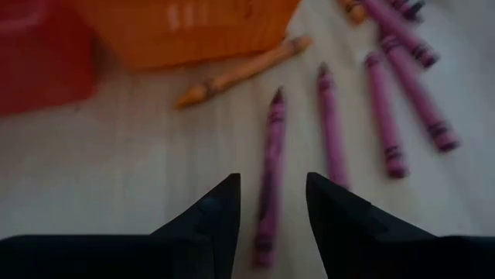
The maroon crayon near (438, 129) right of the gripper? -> yes
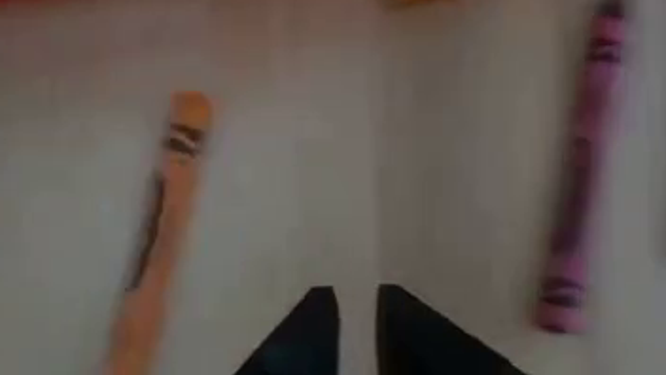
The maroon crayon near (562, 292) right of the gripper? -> yes
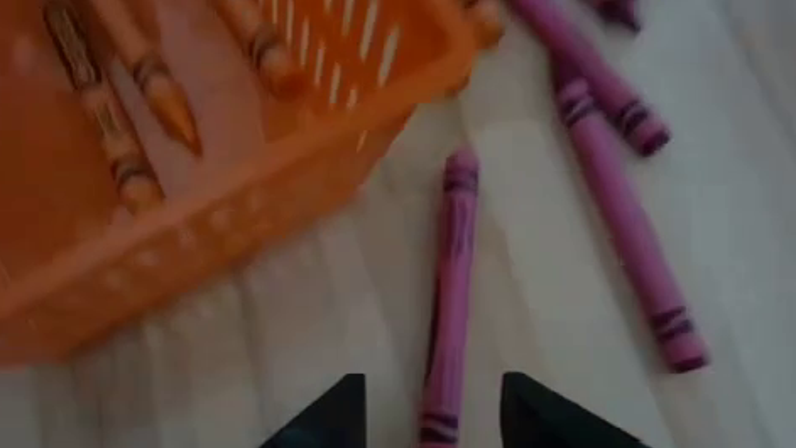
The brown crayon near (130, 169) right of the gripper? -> no
